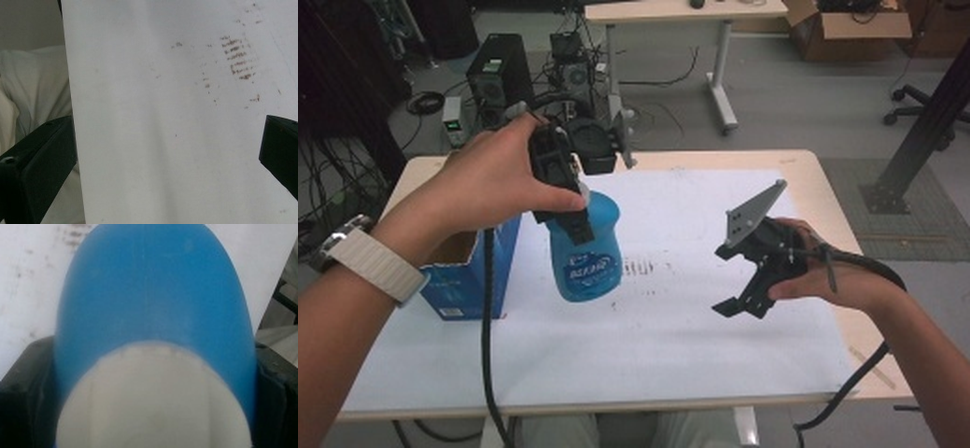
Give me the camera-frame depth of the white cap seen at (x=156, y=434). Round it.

6 cm

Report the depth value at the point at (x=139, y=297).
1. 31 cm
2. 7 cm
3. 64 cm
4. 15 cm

2. 7 cm

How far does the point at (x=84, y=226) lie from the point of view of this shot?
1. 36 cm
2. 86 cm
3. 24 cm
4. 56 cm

1. 36 cm

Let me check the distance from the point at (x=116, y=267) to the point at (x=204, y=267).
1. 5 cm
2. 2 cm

2. 2 cm

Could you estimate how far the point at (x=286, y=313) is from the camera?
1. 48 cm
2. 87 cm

2. 87 cm

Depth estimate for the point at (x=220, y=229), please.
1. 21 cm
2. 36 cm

2. 36 cm

